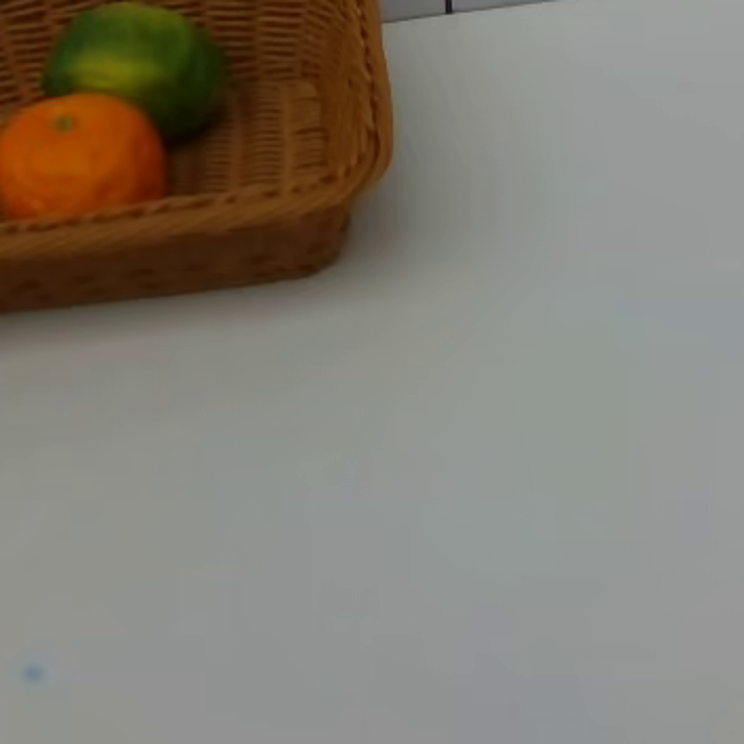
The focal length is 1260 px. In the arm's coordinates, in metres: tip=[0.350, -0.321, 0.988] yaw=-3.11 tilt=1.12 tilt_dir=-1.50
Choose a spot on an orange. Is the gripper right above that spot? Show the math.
Orange: at (76, 154)
Spot straight below the gripper: below the picture
Error right in the picture ~ -0.131 m
Error up in the picture ~ 0.346 m
Picture right, in the arm's axes = (cos(yaw), sin(yaw)) = (cos(-3.11), sin(-3.11)) = (-1.000, -0.032)
Picture up, in the arm's axes = (-sin(yaw), cos(yaw)) = (0.032, -1.000)
Move = error right * picture right + error up * picture up = -0.131 * (-1.000, -0.032) + 0.346 * (0.032, -1.000) = (0.142, -0.342) m
New position = tip + move = (0.350, -0.321) + (0.142, -0.342) = (0.492, -0.663) m
Length of the move = sqrt(0.142**2 + (-0.342)**2) = 0.370 m
Lined up (within 0.02 m)? 0.370 >= 0.02, so no
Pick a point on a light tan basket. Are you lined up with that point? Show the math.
Light tan basket: at (278, 211)
Spot straight below the gripper: below the picture
Error right in the picture ~ -0.045 m
Error up in the picture ~ 0.294 m
Picture right, in the arm's axes = (cos(yaw), sin(yaw)) = (cos(-3.11), sin(-3.11)) = (-1.000, -0.032)
Picture up, in the arm's axes = (-sin(yaw), cos(yaw)) = (0.032, -1.000)
Move = error right * picture right + error up * picture up = -0.045 * (-1.000, -0.032) + 0.294 * (0.032, -1.000) = (0.054, -0.293) m
New position = tip + move = (0.350, -0.321) + (0.054, -0.293) = (0.404, -0.614) m
Length of the move = sqrt(0.054**2 + (-0.293)**2) = 0.298 m
Lined up (within 0.02 m)? 0.298 >= 0.02, so no
